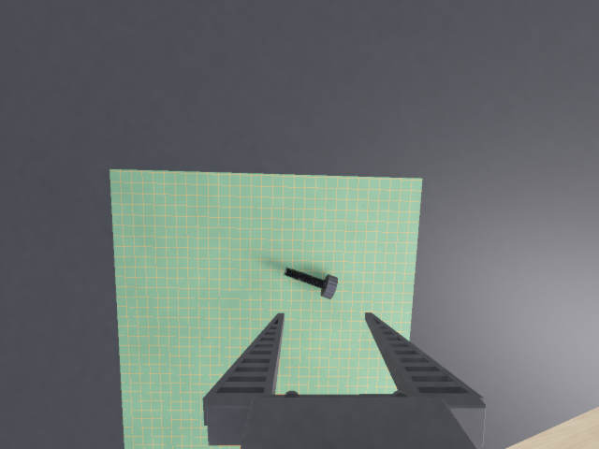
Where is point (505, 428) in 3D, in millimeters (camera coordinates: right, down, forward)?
(195, 193, 260)

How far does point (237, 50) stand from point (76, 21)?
0.125 meters

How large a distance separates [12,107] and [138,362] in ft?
0.767

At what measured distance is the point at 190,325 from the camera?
242 millimetres

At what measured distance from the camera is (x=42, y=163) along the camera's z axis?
0.735 ft

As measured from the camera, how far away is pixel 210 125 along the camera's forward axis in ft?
0.730

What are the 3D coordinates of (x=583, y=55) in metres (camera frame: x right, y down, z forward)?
(0.228, -0.135, 0.221)

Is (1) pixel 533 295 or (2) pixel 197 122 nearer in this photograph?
(2) pixel 197 122

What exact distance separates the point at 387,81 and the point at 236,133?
0.128 meters

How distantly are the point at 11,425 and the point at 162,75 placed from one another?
341mm

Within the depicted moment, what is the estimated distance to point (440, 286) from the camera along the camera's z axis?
9.52 inches

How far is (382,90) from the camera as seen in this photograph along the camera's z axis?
22.1cm

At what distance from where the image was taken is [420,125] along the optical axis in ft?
0.739

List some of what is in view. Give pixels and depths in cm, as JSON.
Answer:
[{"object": "bolt", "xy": [325, 284], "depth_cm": 22.6}]

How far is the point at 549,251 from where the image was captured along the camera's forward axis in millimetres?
240

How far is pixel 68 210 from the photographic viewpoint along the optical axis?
0.751ft

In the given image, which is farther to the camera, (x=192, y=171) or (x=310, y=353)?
(x=310, y=353)
